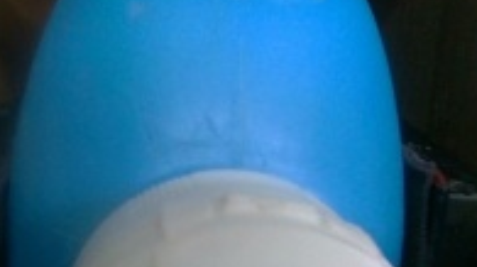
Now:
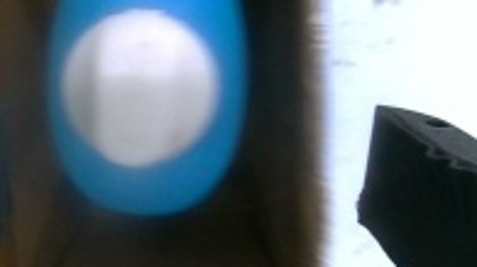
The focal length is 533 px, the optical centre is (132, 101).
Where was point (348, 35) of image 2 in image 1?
hidden
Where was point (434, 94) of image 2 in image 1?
out of view
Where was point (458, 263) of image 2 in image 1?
on the gripper
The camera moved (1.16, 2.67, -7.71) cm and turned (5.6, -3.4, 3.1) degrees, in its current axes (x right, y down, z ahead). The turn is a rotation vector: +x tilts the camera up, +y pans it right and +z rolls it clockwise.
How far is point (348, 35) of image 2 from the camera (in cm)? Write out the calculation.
Same point in image 1: hidden, so can't triangulate
Estimated depth ≈ 29.6 cm
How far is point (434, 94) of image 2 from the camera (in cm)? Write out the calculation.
Same point in image 1: out of view, so can't triangulate
Estimated depth ≈ 29.4 cm
